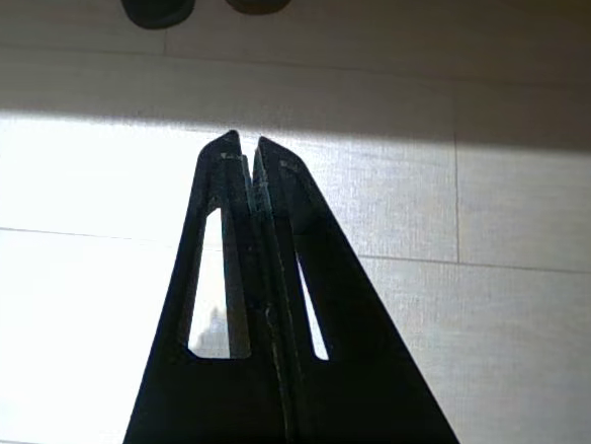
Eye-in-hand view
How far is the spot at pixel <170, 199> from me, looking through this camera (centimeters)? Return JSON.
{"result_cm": 64.2}
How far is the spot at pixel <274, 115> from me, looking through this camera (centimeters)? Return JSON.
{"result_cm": 67.6}
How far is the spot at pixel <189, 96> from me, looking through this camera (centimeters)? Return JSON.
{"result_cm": 66.5}
